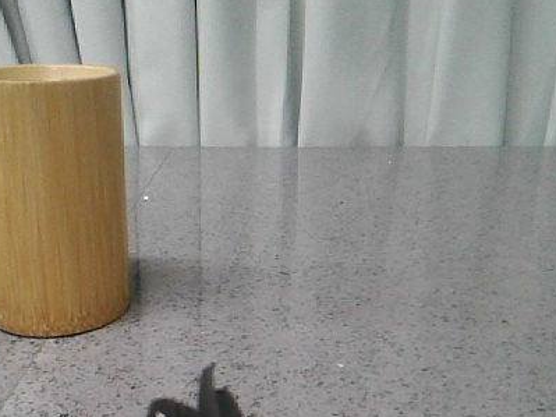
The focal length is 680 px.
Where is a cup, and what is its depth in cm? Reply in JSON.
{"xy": [41, 123], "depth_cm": 31.3}
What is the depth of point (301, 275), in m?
0.43
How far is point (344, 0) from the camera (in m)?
0.69
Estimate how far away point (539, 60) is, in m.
0.70
